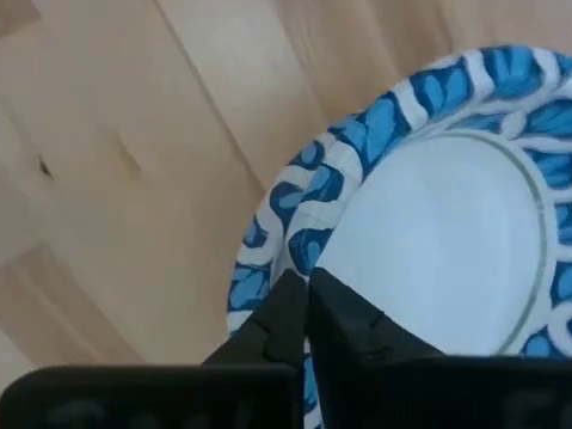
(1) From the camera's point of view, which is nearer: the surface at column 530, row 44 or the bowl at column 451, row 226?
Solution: The bowl at column 451, row 226.
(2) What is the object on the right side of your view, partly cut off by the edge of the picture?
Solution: It is a shallow bowl or plate with a blue and white patterned rim.
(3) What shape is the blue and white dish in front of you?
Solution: Round
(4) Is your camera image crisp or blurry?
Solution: Somewhat blurry
